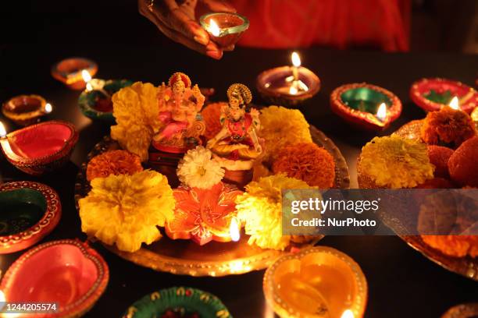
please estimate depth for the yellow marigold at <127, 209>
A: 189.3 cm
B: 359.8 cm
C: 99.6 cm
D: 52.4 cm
D
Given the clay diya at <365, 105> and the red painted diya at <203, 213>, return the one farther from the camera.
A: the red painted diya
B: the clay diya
B
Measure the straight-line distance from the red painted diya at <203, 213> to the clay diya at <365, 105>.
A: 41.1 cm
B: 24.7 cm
B
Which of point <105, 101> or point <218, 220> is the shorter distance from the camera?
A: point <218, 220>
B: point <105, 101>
A
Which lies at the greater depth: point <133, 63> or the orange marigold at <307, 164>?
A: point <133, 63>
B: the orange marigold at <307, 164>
A
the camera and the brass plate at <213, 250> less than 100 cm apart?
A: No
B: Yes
B
